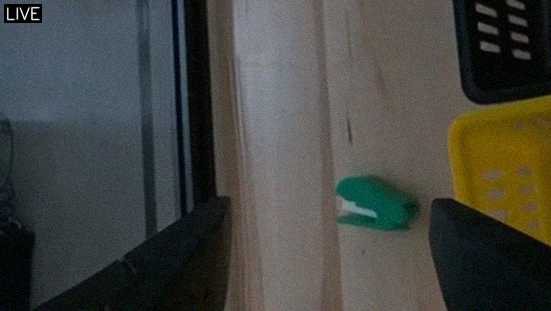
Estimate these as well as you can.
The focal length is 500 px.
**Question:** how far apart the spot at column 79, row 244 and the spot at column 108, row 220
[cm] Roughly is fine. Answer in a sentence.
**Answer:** The distance separating the spot at column 79, row 244 and the spot at column 108, row 220 is roughly 24 centimetres.

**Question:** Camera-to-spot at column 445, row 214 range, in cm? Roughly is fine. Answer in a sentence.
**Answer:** The distance from the camera to the spot at column 445, row 214 is 10 centimetres.

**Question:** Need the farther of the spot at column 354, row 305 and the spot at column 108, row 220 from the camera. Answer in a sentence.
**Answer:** Given the spot at column 354, row 305 and the spot at column 108, row 220, the farther one from the lens is the spot at column 108, row 220.

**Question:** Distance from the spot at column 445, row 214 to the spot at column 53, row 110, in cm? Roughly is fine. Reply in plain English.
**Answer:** Straight-line distance, the spot at column 53, row 110 to the spot at column 445, row 214: 239 centimetres.

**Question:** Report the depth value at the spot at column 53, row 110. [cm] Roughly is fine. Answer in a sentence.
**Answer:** The estimated depth of the spot at column 53, row 110 from the camera is 225 centimetres.

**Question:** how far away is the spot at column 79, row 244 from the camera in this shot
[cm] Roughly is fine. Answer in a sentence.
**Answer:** The camera sees the spot at column 79, row 244 at a depth of 211 centimetres.

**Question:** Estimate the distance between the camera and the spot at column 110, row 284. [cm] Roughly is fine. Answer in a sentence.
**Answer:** The estimated depth of the spot at column 110, row 284 from the camera is 7 centimetres.

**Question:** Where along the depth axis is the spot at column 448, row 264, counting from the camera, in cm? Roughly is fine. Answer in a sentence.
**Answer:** The scene depth at the spot at column 448, row 264 is 10 centimetres.

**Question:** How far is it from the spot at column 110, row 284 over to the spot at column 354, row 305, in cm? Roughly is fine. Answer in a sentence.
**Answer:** The estimated distance from the spot at column 354, row 305 to the spot at column 110, row 284 is 21 centimetres.

